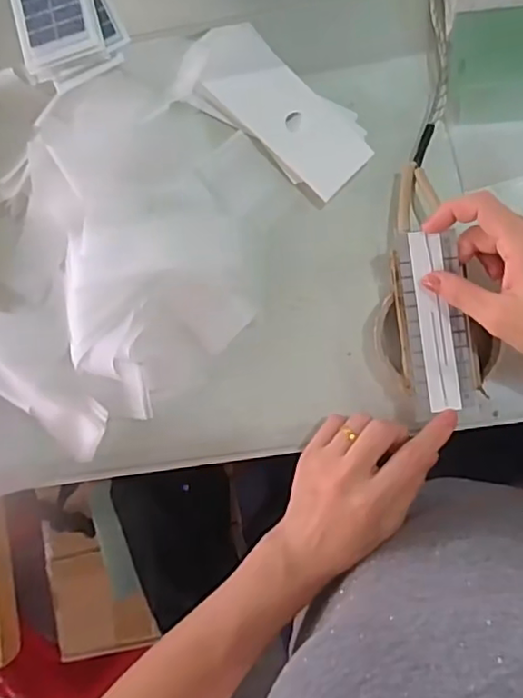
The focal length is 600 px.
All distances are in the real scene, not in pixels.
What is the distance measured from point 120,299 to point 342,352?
17.0 centimetres

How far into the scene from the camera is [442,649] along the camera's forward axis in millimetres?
288

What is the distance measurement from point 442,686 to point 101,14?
425 mm

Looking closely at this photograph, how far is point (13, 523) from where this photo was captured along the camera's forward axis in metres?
0.83

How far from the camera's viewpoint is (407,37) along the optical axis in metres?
0.44

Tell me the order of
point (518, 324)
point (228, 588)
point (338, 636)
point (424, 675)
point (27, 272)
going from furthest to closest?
point (27, 272), point (228, 588), point (518, 324), point (338, 636), point (424, 675)

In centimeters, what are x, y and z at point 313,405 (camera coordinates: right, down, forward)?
(4.2, 4.2, 47.4)

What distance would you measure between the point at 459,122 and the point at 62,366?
1.160ft

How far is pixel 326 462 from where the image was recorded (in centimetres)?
41.2

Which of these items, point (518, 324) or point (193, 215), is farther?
point (193, 215)

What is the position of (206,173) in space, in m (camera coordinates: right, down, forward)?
(-0.042, -0.139, 0.458)

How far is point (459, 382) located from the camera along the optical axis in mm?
408

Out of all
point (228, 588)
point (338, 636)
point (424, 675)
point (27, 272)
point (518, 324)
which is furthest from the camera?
point (27, 272)

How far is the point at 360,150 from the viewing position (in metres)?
0.43

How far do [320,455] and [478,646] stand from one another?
0.16 metres

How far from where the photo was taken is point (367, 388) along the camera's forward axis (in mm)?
460

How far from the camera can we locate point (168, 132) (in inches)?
17.94

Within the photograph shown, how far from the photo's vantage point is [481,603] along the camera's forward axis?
30.8cm

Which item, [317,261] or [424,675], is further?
[317,261]

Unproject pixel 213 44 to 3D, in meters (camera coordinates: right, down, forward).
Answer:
(-0.038, -0.246, 0.461)

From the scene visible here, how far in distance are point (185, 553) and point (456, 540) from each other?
440 mm

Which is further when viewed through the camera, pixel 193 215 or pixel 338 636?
pixel 193 215

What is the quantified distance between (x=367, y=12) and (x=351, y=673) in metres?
0.45
